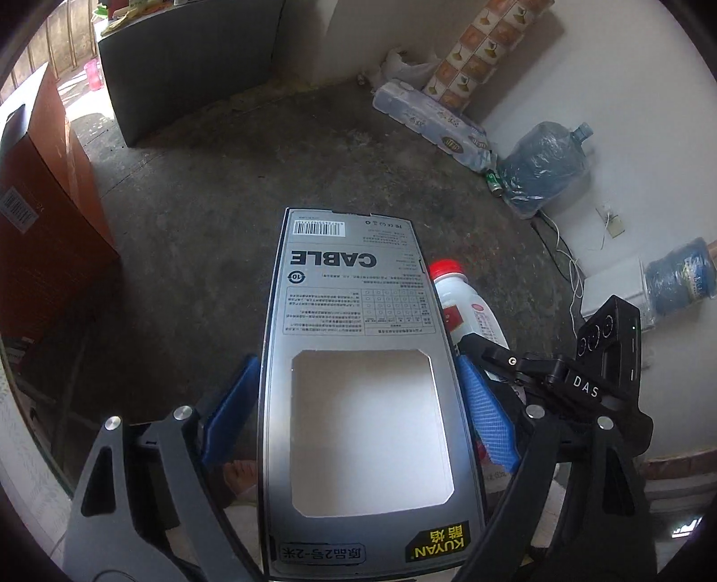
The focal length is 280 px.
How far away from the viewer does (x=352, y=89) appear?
3.018 ft

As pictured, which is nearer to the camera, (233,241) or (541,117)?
(233,241)

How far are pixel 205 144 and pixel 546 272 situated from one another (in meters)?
1.314

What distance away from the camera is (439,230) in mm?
806

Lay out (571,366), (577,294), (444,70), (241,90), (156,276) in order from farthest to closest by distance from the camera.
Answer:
(577,294) > (444,70) > (241,90) > (156,276) > (571,366)

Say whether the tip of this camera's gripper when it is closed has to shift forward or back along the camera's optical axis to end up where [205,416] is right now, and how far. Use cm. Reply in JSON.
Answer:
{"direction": "back", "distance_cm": 5.9}

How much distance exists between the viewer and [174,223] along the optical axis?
0.552 metres

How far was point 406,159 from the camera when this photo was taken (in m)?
0.865

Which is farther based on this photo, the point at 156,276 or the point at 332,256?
the point at 156,276

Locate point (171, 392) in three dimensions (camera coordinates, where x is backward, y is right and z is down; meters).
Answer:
(-0.448, -0.399, 0.228)

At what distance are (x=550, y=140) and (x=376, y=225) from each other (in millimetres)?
987

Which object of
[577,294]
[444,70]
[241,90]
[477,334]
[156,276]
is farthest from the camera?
[577,294]

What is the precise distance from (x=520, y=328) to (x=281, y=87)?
1.215 metres

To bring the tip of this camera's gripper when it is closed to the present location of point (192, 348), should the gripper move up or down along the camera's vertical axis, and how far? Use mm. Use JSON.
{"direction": "down", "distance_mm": 101}

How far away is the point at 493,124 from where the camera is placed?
3.332 feet

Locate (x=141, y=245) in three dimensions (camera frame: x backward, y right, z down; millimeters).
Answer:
(-508, -532, -97)

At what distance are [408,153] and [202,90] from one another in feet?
2.448

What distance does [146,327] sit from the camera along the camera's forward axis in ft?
1.530

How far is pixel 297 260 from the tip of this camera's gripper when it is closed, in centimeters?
5.7

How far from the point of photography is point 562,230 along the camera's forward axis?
1.074 metres

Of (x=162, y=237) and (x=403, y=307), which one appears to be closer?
(x=403, y=307)

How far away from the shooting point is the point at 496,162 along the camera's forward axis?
0.970 metres

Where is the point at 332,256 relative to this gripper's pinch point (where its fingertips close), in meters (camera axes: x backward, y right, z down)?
(-0.013, -0.015, -0.050)

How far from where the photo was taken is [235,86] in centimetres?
69.5

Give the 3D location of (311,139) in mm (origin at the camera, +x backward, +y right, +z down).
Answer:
(-762, -154, -452)

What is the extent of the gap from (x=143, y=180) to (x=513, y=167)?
1280 mm

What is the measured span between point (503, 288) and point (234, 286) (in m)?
0.800
